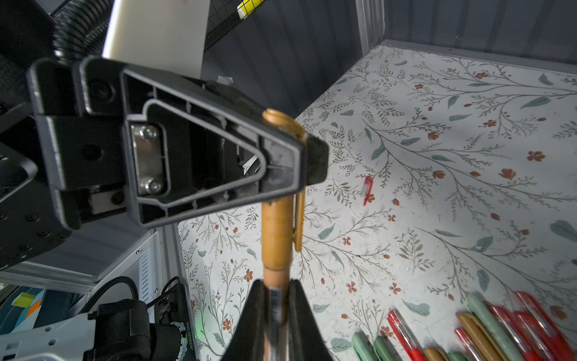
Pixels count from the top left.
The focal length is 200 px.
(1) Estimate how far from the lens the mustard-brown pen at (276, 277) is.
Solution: about 83 mm
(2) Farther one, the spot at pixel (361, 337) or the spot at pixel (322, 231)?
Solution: the spot at pixel (322, 231)
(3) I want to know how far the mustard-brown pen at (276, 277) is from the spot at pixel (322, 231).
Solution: about 279 mm
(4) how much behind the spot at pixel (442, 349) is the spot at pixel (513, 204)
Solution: about 36 mm
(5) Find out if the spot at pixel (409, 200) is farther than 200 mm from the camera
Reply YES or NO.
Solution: YES
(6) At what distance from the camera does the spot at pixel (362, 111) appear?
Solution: about 445 mm
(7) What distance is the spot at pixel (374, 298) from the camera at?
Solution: about 269 mm
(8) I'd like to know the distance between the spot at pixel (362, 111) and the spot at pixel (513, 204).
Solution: about 276 mm
